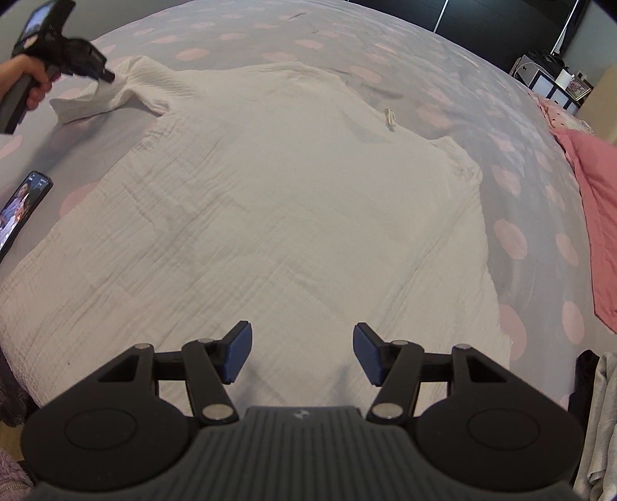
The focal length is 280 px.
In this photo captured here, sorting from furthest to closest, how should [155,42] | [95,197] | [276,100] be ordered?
[155,42] > [276,100] > [95,197]

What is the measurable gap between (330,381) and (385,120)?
0.377 meters

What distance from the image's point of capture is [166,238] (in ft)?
0.809

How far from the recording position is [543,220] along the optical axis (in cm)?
36.7

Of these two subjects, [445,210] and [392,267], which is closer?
[392,267]

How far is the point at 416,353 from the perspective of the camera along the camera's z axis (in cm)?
8.4

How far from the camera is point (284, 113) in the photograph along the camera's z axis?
363 millimetres

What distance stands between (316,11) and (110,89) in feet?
2.813

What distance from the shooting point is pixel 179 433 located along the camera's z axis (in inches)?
1.81

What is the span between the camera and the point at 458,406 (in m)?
0.052

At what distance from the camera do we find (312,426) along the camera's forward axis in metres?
0.051

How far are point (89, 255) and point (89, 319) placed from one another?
66 mm

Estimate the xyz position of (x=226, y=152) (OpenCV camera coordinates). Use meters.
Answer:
(-0.087, -0.119, 0.309)

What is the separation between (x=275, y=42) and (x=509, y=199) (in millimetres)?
575

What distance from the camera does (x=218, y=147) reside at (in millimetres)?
311

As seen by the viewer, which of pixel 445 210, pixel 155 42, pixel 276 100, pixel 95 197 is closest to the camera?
pixel 95 197

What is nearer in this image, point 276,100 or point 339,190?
point 339,190

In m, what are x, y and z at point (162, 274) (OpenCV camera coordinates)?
(-0.121, 0.015, 0.229)

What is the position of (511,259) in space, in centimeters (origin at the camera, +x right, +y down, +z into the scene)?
(27.5, 0.4, 30.6)

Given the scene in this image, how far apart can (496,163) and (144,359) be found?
557 millimetres

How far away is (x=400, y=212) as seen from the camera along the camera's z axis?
1.000 feet

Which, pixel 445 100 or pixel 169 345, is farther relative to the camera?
pixel 445 100

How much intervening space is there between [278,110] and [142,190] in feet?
0.702
